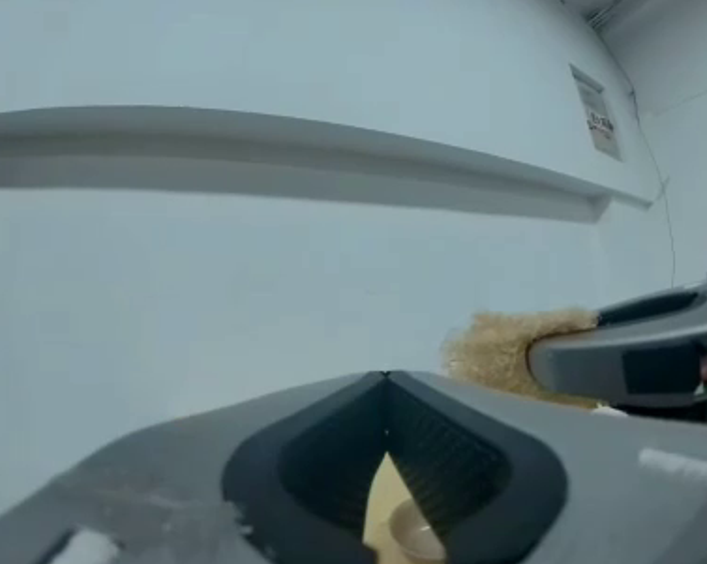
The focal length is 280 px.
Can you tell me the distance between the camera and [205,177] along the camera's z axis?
0.637 meters

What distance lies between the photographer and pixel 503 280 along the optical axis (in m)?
0.914

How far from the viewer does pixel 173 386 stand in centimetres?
62.9

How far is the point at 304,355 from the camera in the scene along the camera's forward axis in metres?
0.723

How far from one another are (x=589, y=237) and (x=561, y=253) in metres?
0.280

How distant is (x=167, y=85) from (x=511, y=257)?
3.728ft

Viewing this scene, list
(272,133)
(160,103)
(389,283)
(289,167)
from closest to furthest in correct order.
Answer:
(160,103) < (272,133) < (289,167) < (389,283)

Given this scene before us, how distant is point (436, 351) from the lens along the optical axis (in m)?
0.834

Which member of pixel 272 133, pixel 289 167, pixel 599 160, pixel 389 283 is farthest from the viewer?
pixel 599 160

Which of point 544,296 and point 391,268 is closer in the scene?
point 391,268

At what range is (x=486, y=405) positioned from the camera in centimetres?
7.6

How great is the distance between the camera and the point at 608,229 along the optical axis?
3.516 ft

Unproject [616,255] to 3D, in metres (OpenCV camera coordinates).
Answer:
(1.281, -0.073, 1.069)

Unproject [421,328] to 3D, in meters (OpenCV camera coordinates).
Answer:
(0.194, 0.140, 0.819)

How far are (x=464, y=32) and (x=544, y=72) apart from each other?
45.2 cm

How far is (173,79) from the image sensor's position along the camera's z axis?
473mm

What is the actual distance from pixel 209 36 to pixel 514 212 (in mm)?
1115

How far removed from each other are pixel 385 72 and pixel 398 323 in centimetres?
70.0

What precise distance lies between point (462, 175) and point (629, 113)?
1.537 metres

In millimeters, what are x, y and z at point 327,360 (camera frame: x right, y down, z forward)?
(-68, 205, 740)

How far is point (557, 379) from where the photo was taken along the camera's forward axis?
4.70 inches

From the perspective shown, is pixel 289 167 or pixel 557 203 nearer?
pixel 289 167
